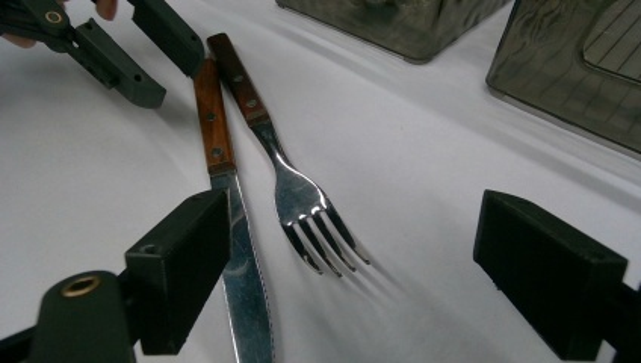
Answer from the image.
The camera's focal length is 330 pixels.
Seen from the camera, of the spot at pixel [381, 276] and the wooden-handled knife seen at [226, 174] the further one is the wooden-handled knife seen at [226, 174].
The distance from the wooden-handled fork seen at [301, 195] to the spot at pixel [610, 115] is 145 millimeters.
Going straight from the spot at pixel [381, 276] to the wooden-handled knife seen at [226, 174] covers 87 millimeters.
In camera coordinates, the spot at pixel [133, 224] has a depth of 151 millimeters.
The camera sees the wooden-handled fork seen at [301, 195] at a depth of 152 millimeters.
Taking the spot at pixel [610, 115] as the reference, the spot at pixel [135, 152] is farther away by 31 millimeters.
Measured point to point, the spot at pixel [108, 132] and the spot at pixel [569, 27] are 240 millimeters apart.
